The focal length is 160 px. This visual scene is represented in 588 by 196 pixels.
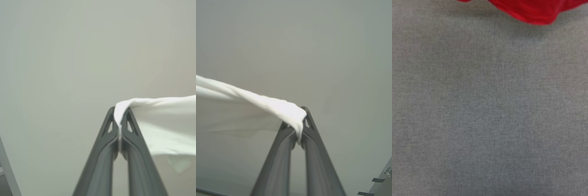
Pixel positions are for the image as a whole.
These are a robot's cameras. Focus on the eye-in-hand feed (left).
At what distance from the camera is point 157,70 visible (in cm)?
37.0

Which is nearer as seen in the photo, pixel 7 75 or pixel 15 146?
pixel 7 75

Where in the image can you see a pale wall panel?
[133, 36]

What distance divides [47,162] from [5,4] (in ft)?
1.314

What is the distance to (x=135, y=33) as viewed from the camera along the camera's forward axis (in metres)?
0.352

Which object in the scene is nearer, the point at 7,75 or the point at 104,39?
the point at 104,39

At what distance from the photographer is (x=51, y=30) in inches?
14.31

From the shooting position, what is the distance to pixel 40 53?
380 mm

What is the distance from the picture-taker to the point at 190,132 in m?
0.125

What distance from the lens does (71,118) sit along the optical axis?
425 mm

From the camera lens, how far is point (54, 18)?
1.165 ft

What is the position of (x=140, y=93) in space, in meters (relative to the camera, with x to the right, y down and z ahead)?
(0.103, -0.012, 0.388)

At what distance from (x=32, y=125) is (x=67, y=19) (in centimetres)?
27.4

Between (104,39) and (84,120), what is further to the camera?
(84,120)

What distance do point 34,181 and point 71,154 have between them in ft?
0.493

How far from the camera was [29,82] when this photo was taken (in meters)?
0.403

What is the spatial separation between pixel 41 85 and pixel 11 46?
0.353 feet

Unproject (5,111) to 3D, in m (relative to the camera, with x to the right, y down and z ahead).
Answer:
(-0.235, 0.035, 0.432)
